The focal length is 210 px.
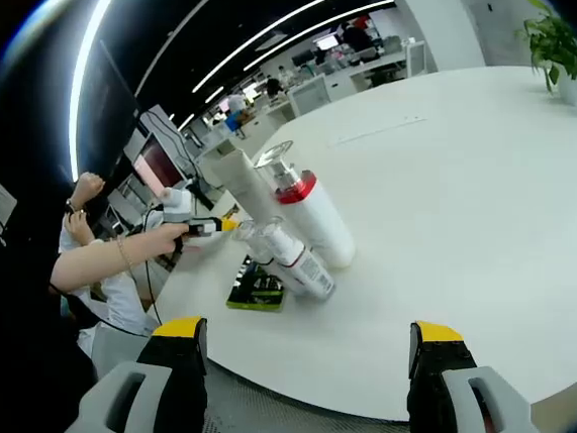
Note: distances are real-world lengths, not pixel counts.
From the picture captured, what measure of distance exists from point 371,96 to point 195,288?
0.948 metres

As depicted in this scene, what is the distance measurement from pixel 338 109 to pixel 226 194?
1.977ft

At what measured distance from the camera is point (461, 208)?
213mm

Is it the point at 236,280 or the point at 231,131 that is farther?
the point at 231,131

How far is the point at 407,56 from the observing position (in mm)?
1134

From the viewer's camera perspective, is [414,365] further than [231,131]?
No

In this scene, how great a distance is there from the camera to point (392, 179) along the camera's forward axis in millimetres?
334

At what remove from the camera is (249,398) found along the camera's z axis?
201 mm

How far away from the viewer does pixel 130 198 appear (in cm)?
429.5

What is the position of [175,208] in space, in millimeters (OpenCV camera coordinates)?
(-248, -19, 421)

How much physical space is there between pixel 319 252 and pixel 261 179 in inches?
4.23

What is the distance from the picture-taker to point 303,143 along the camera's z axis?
72.0cm

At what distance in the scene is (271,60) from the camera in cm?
450.4

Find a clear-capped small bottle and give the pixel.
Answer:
[291,256]

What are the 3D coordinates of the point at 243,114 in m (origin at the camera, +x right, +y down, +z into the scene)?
(-0.672, -1.486, 2.811)

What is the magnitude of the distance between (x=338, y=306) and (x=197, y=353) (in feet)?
0.622

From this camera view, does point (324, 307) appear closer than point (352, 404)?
No

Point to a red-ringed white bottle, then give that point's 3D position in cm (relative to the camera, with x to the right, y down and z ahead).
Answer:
(306, 209), at (1.7, -0.7, 20.4)

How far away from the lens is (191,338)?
0.079 metres

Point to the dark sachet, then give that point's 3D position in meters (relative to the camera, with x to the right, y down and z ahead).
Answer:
(258, 284), at (-0.049, 0.108, 0.327)

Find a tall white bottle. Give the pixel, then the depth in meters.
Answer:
(241, 175), 0.208 meters
